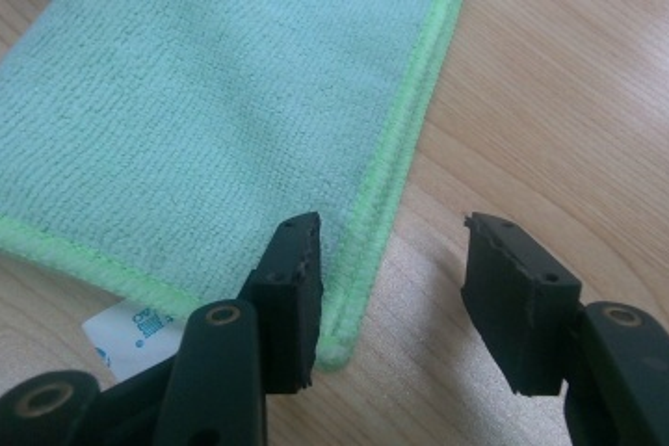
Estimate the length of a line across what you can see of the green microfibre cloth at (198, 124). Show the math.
Real size ≈ 12.6 cm
Endpoints: (1, 63), (402, 188)
Size in pixels = sqrt((402 - 1)^2 + (188 - 63)^2) = 420 px
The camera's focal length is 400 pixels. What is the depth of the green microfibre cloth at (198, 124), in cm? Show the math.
Distance from the camera = focal length * real size / size in pixels = 400 * 12.6 / 420 = 12.0 cm
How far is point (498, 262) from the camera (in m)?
0.08
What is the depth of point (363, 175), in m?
0.12
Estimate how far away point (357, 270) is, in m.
0.11
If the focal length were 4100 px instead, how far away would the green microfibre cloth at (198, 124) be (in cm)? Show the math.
Distance from the camera = focal length * real size / size in pixels = 4100 * 12.6 / 420 = 123.0 cm
